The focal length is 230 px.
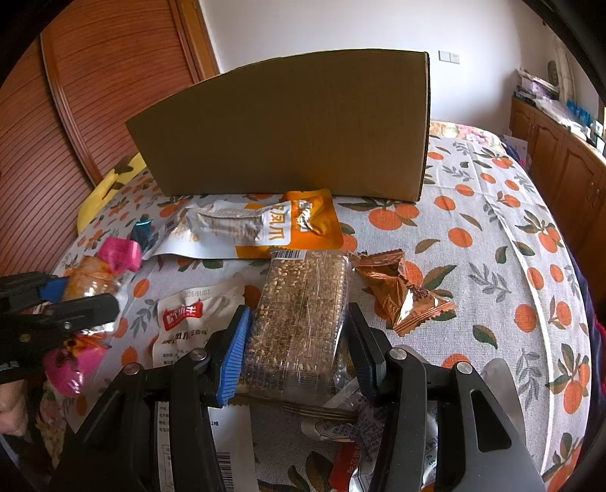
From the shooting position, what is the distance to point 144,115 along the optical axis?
170 millimetres

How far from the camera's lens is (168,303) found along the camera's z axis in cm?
15.2

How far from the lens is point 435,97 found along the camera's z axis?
1.274 metres

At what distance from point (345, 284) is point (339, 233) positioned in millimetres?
68

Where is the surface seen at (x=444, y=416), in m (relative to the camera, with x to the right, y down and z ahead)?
(0.045, 0.051, 0.047)

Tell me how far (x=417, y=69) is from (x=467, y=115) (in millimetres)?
1979

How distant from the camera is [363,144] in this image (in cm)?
14.9

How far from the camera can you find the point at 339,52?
0.332 ft

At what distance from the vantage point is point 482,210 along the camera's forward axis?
153 mm

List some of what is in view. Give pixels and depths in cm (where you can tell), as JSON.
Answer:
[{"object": "orange-and-white pouch", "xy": [265, 231], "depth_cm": 15.9}, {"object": "clear-wrapped sesame bar pack", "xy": [303, 313]}, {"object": "orange-print cloth", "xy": [492, 235], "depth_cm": 13.5}, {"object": "copper-foil candy", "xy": [405, 291], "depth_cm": 10.4}]

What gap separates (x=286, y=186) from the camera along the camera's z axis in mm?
205

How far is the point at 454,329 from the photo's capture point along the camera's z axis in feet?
0.334

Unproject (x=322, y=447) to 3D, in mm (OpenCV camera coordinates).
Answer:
(12, 90, 78)

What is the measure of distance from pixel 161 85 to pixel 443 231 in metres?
1.124

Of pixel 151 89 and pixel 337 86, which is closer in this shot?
pixel 337 86

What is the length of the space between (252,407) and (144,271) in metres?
0.158

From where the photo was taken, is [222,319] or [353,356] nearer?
[353,356]

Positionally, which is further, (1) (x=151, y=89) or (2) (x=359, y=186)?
(1) (x=151, y=89)
